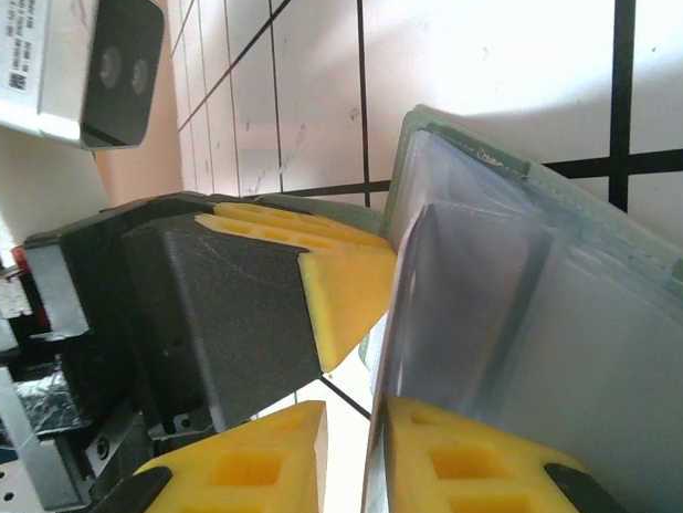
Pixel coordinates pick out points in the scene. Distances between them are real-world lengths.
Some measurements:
line length the spot at 487,502 to the spot at 361,453	16.0 centimetres.
3D dist the spot at 156,364 to the spot at 168,474	6.8 centimetres.
closer: the spot at 156,364 or the spot at 487,502	The spot at 487,502.
the spot at 361,453 distance from viewpoint	20.5 centimetres.
Euclidean the spot at 322,226–the spot at 234,250	4.4 centimetres.
the spot at 234,250 depth estimate	11.1 centimetres.
